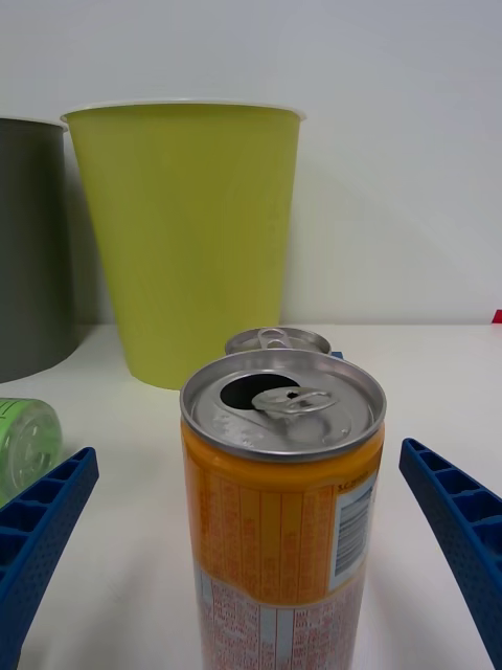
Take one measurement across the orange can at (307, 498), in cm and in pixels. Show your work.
Physical size ≈ 4.6 cm
Opposite edges: (187, 498), (373, 498)
Apparent size = 373 - 187 = 186 px
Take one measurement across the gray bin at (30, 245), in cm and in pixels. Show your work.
Physical size ≈ 22.9 cm
Opposite edges: (38, 123), (38, 372)
Apparent size = 372 - 123 = 249 px
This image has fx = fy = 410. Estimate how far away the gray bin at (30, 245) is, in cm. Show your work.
Distance from the camera = focal length × physical size / apparent size = 410 × 22.9 / 249 = 37.7 cm
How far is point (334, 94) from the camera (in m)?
0.427
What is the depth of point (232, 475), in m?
0.088
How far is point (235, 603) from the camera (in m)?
0.106
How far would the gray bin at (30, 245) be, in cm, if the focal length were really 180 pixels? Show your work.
Distance from the camera = focal length × physical size / apparent size = 180 × 22.9 / 249 = 16.6 cm
